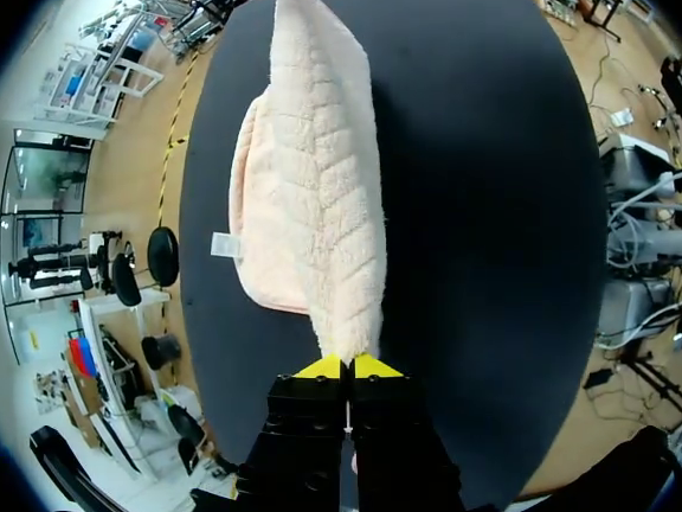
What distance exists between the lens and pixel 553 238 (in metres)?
0.21

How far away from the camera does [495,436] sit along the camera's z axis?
0.785 feet

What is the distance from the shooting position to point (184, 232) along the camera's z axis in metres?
0.39

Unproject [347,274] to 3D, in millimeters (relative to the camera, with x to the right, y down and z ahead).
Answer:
(3, 8, 116)

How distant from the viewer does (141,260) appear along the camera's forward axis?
156.0 centimetres

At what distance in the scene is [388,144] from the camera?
27.2 cm

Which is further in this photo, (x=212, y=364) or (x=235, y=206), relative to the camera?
(x=212, y=364)

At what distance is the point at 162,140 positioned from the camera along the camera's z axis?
1.40 metres

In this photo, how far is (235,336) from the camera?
0.36m

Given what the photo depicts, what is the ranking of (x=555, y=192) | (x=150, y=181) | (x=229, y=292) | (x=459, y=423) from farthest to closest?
1. (x=150, y=181)
2. (x=229, y=292)
3. (x=459, y=423)
4. (x=555, y=192)

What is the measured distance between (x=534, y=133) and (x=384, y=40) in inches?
9.56

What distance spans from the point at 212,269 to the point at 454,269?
35.2cm

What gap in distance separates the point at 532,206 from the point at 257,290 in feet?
1.19

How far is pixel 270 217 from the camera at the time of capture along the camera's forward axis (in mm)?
317

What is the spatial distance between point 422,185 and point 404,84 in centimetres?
14.0

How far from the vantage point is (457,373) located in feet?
0.85

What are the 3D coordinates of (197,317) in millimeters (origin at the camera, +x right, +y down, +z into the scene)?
(-260, 111, 391)

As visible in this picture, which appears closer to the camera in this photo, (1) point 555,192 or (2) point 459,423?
(1) point 555,192

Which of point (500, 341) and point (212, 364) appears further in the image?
point (212, 364)

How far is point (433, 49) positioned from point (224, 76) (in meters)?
0.38

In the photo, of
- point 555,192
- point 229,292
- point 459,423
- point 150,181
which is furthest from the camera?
point 150,181

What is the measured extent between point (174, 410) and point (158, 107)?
228.4 cm

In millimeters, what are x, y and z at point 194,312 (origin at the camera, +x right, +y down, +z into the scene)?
(-265, 103, 393)
